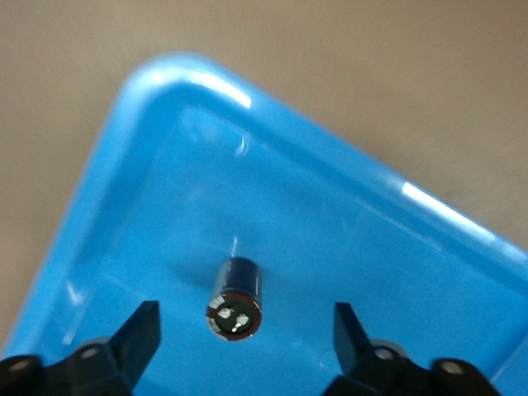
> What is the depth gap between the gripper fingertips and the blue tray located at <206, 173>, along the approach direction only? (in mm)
Around 43 millimeters
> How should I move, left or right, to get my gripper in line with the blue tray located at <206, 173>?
Left
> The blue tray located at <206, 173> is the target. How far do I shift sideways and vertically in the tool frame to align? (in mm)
27 millimeters left, 76 millimeters up
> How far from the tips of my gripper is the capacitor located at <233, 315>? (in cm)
Around 0.9 centimeters
